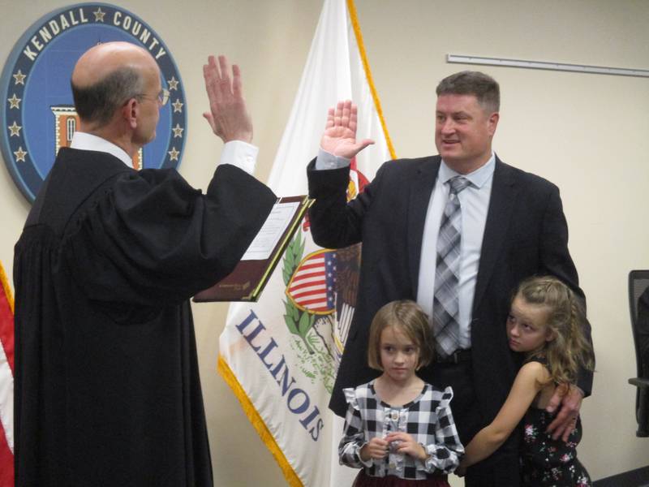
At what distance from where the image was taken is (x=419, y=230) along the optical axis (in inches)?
95.5

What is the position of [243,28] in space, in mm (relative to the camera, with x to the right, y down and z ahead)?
(-337, -897, 3350)

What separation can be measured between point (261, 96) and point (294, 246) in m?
0.70

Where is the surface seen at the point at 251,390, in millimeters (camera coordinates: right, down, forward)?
(-287, 581, 3164)

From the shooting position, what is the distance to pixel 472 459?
2.39 m

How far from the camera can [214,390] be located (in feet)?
11.1

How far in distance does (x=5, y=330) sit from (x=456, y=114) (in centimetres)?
164

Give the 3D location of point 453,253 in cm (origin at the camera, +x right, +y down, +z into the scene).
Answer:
(39, 3, 240)

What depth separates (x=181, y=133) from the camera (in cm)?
316

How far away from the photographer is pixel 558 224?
243 cm

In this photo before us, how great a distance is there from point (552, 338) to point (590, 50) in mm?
2465

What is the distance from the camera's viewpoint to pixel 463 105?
2.46 metres

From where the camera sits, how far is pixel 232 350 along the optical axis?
10.3ft

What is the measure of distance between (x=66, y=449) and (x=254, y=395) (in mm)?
1446

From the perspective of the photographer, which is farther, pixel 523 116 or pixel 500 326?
pixel 523 116

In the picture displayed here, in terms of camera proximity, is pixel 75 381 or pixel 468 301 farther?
pixel 468 301

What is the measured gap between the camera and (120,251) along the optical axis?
1.65 metres

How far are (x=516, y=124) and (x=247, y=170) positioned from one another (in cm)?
268

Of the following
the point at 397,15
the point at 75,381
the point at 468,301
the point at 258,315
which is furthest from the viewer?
the point at 397,15

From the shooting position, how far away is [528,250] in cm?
242

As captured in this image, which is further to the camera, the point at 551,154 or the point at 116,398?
the point at 551,154

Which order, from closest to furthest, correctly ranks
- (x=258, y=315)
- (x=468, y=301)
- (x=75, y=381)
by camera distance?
(x=75, y=381), (x=468, y=301), (x=258, y=315)

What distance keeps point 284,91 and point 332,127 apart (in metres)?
1.11
